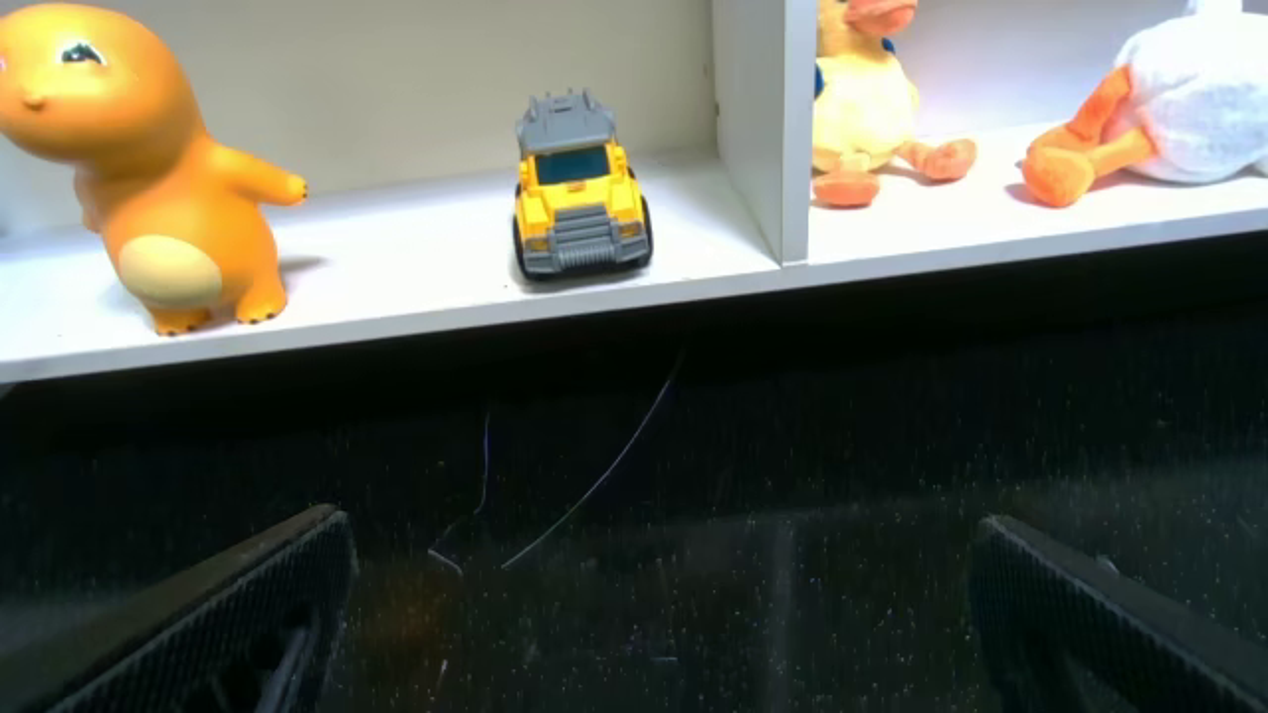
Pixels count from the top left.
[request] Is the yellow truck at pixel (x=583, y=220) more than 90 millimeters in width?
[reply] No.
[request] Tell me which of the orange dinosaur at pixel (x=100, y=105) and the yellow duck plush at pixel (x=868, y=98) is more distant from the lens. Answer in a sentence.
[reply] Measured from the camera, the farther of the orange dinosaur at pixel (x=100, y=105) and the yellow duck plush at pixel (x=868, y=98) is the yellow duck plush.
